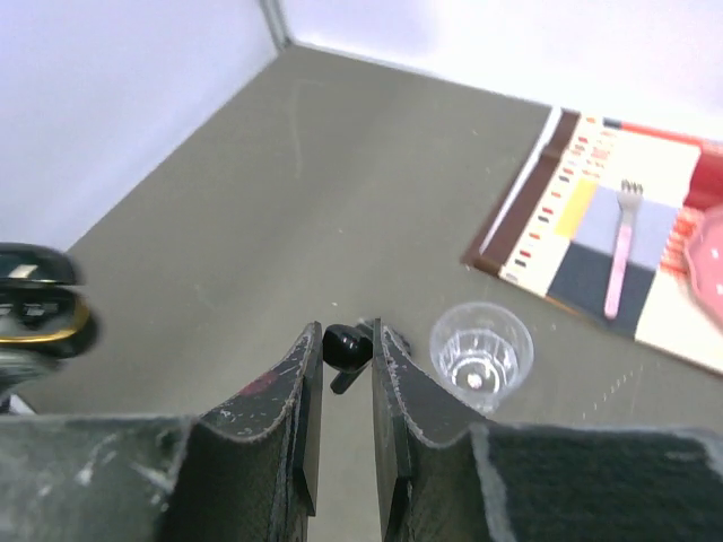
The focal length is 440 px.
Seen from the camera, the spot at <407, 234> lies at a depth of 55.2 cm.
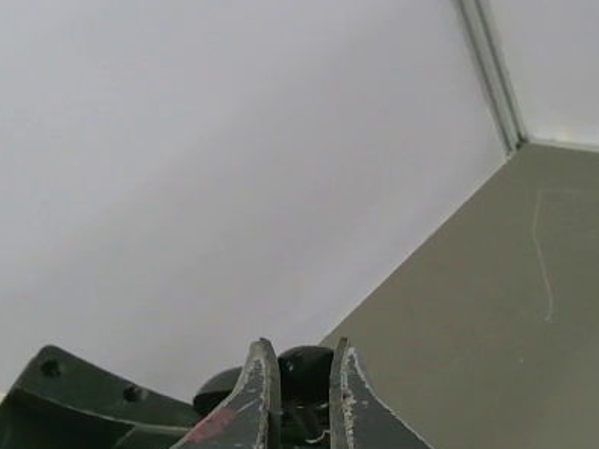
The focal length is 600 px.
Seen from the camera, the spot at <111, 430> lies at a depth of 21.4 cm.
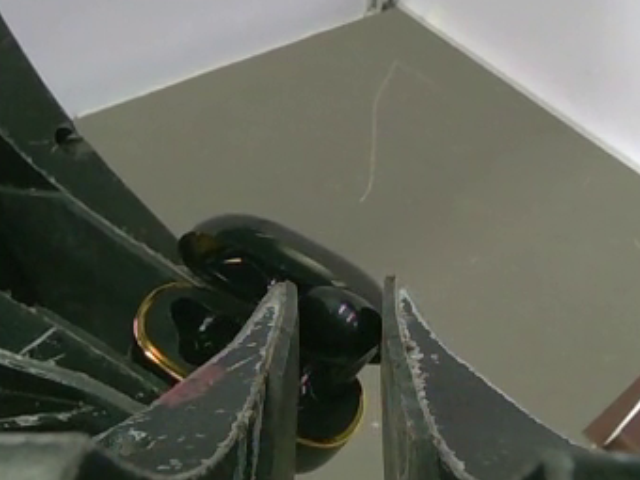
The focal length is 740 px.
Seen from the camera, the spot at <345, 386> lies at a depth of 15.9 cm.
